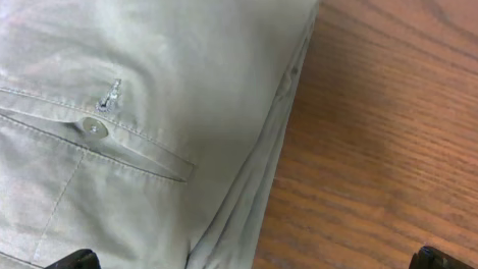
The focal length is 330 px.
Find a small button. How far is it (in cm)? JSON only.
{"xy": [94, 127], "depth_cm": 19.3}
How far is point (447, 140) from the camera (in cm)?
24.3
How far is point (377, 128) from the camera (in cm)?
24.0
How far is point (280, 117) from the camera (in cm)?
22.8
